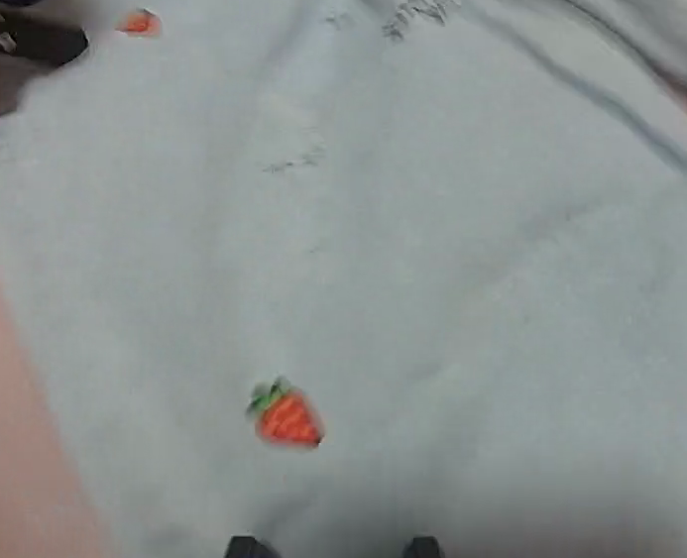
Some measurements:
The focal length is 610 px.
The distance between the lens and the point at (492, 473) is 11 cm.
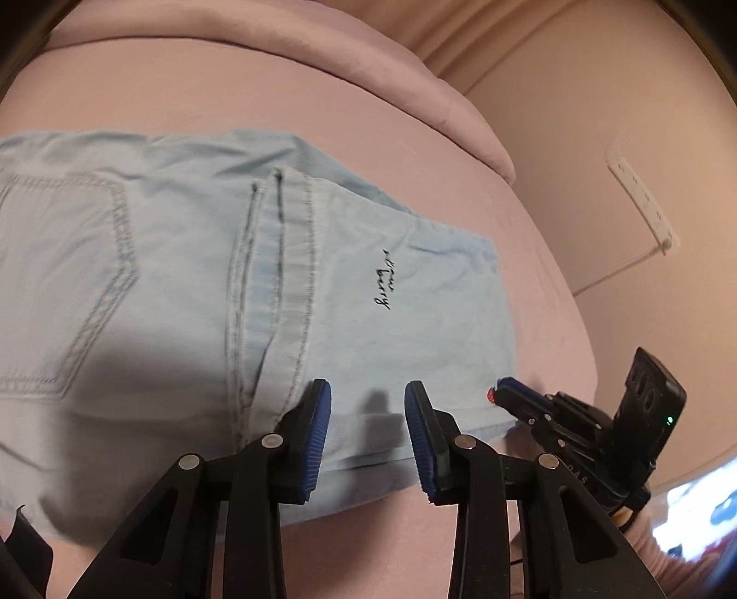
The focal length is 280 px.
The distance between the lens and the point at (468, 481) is 6 cm.
